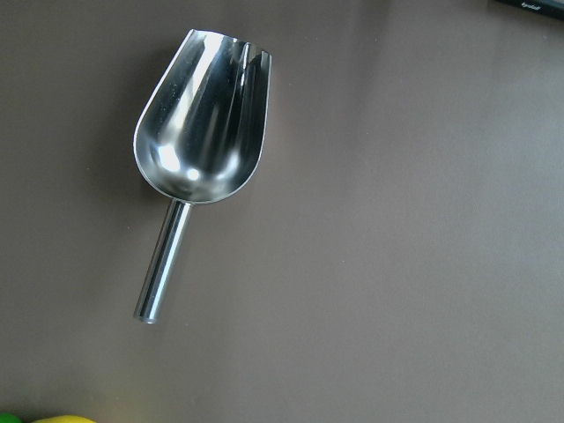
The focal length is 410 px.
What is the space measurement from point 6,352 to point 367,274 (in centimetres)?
32.7

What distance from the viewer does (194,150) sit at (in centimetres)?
32.8

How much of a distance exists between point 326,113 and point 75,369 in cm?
31.6

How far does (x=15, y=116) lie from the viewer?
0.347 metres

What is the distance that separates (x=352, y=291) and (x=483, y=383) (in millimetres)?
146

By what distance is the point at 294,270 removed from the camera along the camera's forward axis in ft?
1.175

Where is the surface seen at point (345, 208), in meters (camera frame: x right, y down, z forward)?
(0.054, -0.002, 0.356)

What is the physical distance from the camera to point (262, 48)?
34.5 centimetres

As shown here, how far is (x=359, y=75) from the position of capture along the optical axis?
0.349 meters

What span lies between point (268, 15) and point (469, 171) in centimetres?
21.9

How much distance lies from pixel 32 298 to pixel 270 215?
221 mm

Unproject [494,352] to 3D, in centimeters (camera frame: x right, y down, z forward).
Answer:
(18.9, 12.7, 36.4)

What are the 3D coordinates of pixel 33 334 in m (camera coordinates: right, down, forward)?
(-0.221, 0.110, 0.358)

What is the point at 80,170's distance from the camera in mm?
351

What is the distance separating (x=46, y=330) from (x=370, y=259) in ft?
0.959

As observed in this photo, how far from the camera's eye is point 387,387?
36.4 centimetres

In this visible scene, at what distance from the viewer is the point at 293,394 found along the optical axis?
1.193ft

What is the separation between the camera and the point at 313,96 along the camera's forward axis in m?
0.350
